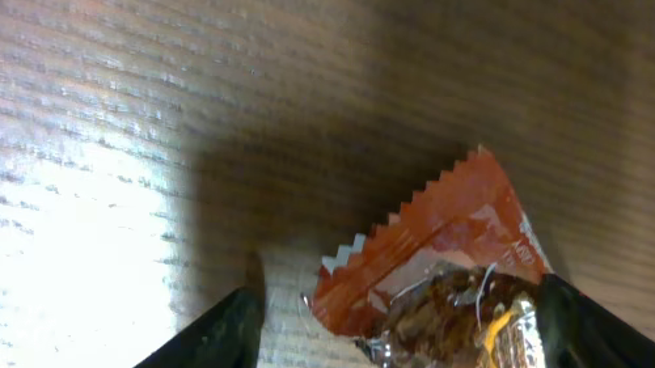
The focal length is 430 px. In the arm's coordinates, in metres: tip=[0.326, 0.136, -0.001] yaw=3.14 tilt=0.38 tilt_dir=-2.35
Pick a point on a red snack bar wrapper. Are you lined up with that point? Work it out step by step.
Red snack bar wrapper: pixel (426, 288)
Going straight down, the gripper lands at: (385, 319)
Gap right in the picture ≈ 0.008 m
Gap up in the picture ≈ 0.009 m
Picture right, in the arm's axes = (cos(yaw), sin(yaw)) = (cos(3.14), sin(3.14)) = (-1.000, 0.002)
Picture up, in the arm's axes = (-sin(yaw), cos(yaw)) = (-0.002, -1.000)
Move = gap right · picture right + gap up · picture up = 0.008 · (-1.000, 0.002) + 0.009 · (-0.002, -1.000) = (-0.008, -0.009) m
Goal = tip + move = (0.326, 0.136) + (-0.008, -0.009) = (0.318, 0.127) m
Length of the move = √((-0.008)² + (-0.009)²) = 0.012 m
Lined up (within 0.02 m)? 0.012 < 0.02, so yes
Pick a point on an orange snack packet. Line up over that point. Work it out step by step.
Orange snack packet: pixel (461, 225)
Going straight down, the gripper lands at: (385, 319)
Gap right in the picture ≈ 0.016 m
Gap up in the picture ≈ 0.021 m
Picture right, in the arm's axes = (cos(yaw), sin(yaw)) = (cos(3.14), sin(3.14)) = (-1.000, 0.002)
Picture up, in the arm's axes = (-sin(yaw), cos(yaw)) = (-0.002, -1.000)
Move = gap right · picture right + gap up · picture up = 0.016 · (-1.000, 0.002) + 0.021 · (-0.002, -1.000) = (-0.016, -0.021) m
Goal = tip + move = (0.326, 0.136) + (-0.016, -0.021) = (0.310, 0.115) m
Length of the move = √((-0.016)² + (-0.021)²) = 0.026 m
Lined up to begin with (within 0.02 m)? 0.026 ≥ 0.02, so no
